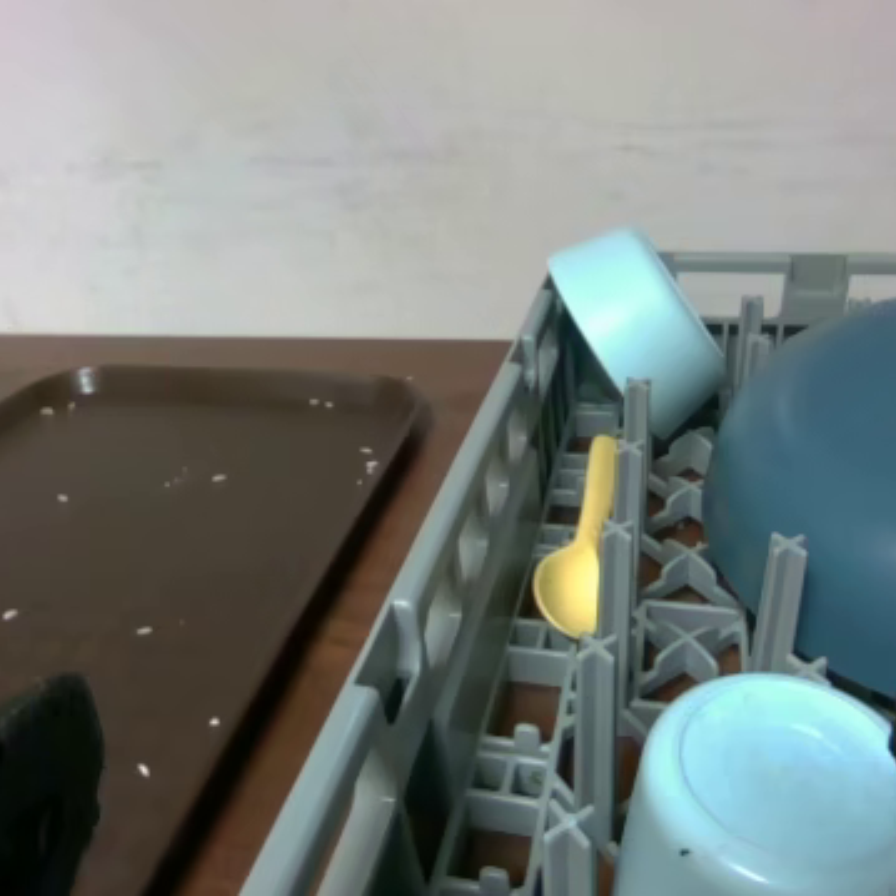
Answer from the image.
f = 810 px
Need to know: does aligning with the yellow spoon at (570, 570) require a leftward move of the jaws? no
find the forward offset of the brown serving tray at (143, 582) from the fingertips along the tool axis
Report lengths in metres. 0.257 m along the approach axis.
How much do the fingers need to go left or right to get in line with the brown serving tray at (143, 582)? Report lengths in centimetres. For the brown serving tray at (143, 582): 16.7 cm left.
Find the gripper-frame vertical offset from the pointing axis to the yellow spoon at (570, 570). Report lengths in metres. The up/down move of the end effector in its own frame that lines it up with the yellow spoon at (570, 570) is 0.116 m down.
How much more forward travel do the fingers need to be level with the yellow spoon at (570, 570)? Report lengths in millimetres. I'd say 211 mm.
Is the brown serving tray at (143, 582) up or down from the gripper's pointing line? In the tool frame, pointing straight at the brown serving tray at (143, 582) requires the gripper to move down.
